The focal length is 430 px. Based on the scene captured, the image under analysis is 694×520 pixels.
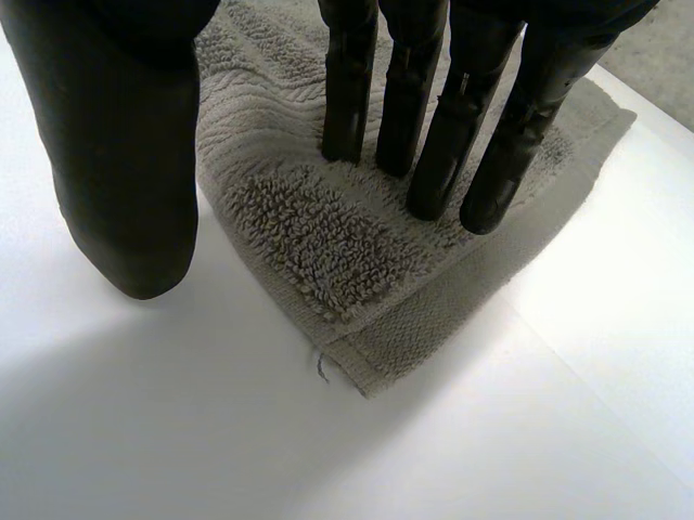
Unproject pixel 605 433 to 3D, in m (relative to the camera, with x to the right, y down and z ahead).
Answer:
(0.081, 0.055, 0.131)

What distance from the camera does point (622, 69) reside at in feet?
1.79

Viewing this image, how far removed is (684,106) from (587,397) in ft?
1.82

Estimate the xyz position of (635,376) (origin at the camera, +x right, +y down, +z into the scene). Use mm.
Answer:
(107, 44, 154)

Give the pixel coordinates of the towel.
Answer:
(325, 248)

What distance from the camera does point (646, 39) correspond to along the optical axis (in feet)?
1.71

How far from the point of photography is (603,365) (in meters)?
0.15

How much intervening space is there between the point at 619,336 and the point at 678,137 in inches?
16.25

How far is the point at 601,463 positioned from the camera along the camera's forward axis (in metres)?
0.12

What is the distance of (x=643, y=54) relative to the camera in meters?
0.53

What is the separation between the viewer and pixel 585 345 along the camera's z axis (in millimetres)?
153

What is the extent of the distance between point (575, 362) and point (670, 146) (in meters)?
0.38

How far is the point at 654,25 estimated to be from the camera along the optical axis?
1.677 feet

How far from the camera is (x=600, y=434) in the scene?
130 millimetres
